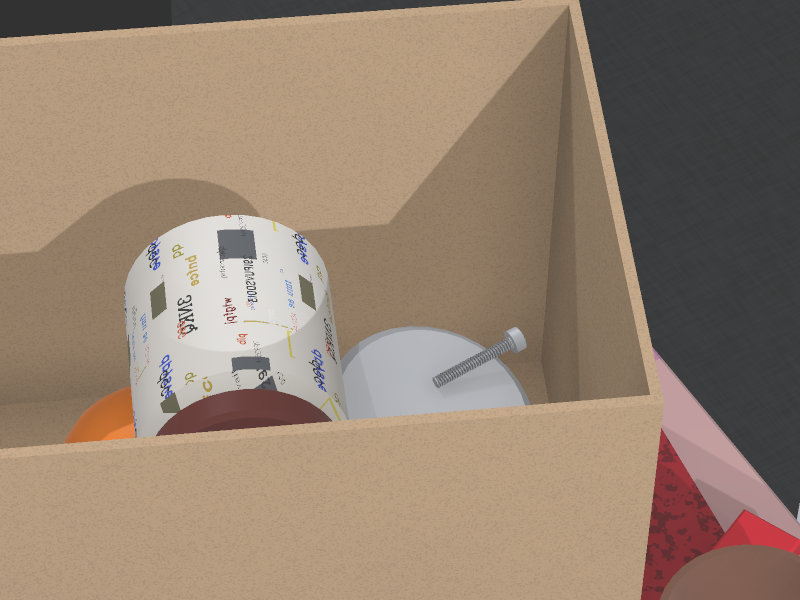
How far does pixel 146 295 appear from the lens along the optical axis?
1416 millimetres

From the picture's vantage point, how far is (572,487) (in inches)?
52.48

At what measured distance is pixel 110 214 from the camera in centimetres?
148.6

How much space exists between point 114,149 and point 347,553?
0.683 feet

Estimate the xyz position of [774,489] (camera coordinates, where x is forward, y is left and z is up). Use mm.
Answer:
(2610, -262, -133)

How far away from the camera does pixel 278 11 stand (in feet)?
9.512

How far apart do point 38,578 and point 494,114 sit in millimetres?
274

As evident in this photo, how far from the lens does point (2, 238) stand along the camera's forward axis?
1489 millimetres

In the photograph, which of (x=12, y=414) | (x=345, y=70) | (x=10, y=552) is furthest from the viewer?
(x=12, y=414)

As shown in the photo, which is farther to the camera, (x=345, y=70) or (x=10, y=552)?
(x=345, y=70)

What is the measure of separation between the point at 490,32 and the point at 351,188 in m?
0.099

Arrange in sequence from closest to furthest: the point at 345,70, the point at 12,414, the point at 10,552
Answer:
the point at 10,552 < the point at 345,70 < the point at 12,414

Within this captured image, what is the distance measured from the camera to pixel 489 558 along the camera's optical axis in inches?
53.56

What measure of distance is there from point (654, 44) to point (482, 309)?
134.9 cm

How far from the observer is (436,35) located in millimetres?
1430

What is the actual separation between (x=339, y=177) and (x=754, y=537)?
222mm

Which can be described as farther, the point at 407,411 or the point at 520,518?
the point at 407,411

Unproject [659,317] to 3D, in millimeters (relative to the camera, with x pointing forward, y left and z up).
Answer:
(2708, -189, -13)

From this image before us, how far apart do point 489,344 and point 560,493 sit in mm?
250

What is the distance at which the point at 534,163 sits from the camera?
1.493 meters

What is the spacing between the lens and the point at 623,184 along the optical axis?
279.1 cm

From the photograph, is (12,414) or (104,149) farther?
(12,414)

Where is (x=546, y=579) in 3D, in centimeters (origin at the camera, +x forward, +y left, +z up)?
(137.5, -5.4, -10.3)
